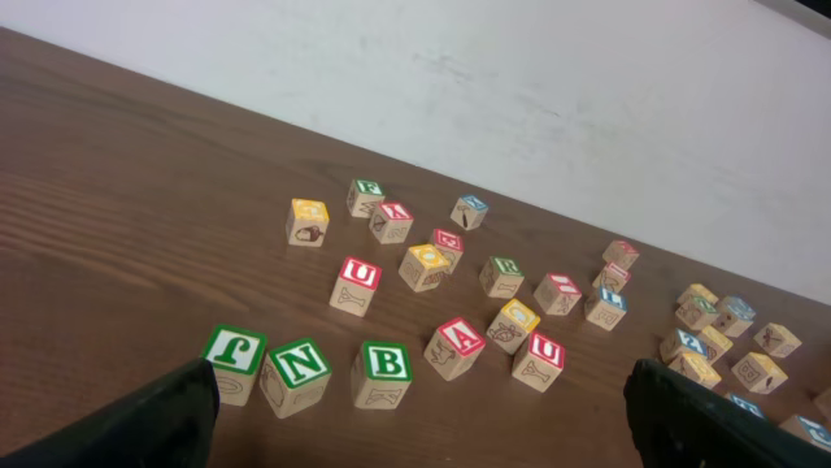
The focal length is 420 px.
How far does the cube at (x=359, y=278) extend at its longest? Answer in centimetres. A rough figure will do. 4 cm
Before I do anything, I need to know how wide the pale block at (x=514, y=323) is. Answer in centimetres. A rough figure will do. 3 cm
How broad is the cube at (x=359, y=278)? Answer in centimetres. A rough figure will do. 3 cm
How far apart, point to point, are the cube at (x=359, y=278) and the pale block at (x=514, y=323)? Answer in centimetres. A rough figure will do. 14 cm
